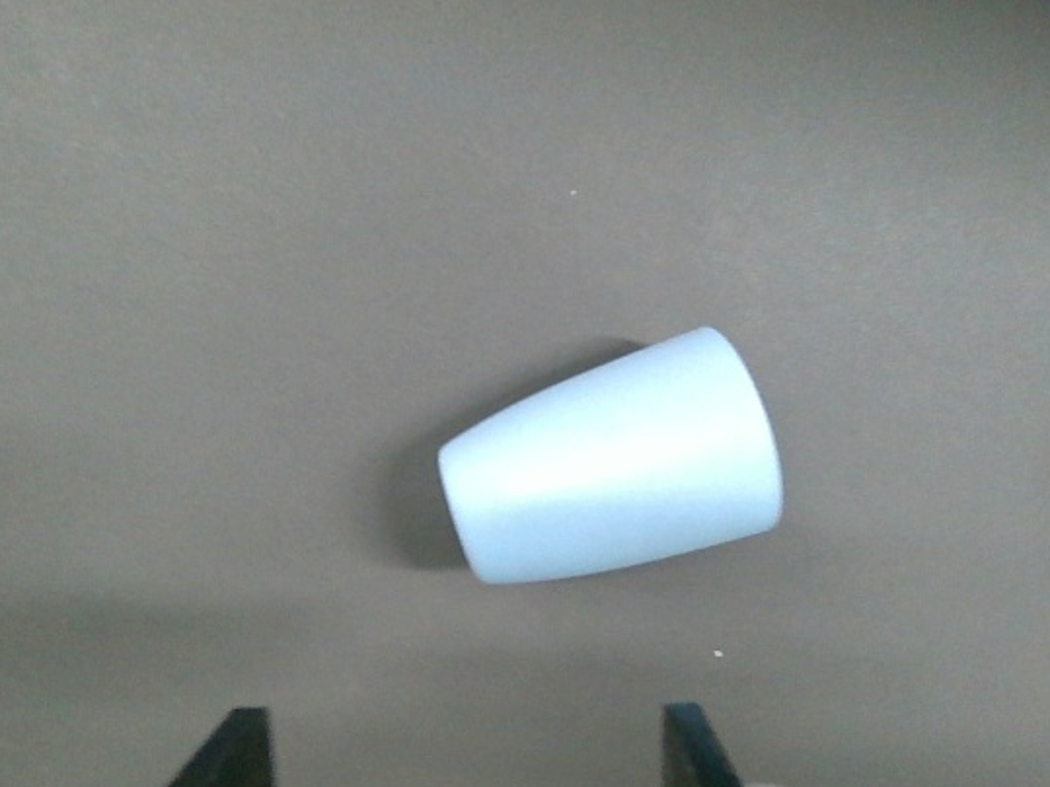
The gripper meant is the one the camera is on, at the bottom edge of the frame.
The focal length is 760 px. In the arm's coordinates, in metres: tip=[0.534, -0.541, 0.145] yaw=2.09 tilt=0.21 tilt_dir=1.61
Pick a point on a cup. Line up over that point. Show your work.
Cup: at (614, 460)
Going straight down, the gripper lands at: (423, 564)
Error right in the picture ≈ 0.058 m
Error up in the picture ≈ 0.051 m
Picture right, in the arm's axes = (cos(yaw), sin(yaw)) = (cos(2.09), sin(2.09)) = (-0.496, 0.868)
Picture up, in the arm's axes = (-sin(yaw), cos(yaw)) = (-0.868, -0.496)
Move = error right × picture right + error up × picture up = 0.058 × (-0.496, 0.868) + 0.051 × (-0.868, -0.496) = (-0.073, 0.025) m
New position = tip + move = (0.534, -0.541) + (-0.073, 0.025) = (0.461, -0.516) m
Length of the move = √((-0.073)² + 0.025²) = 0.077 m
Lined up before the move (within 0.02 m)? 0.077 ≥ 0.02, so no
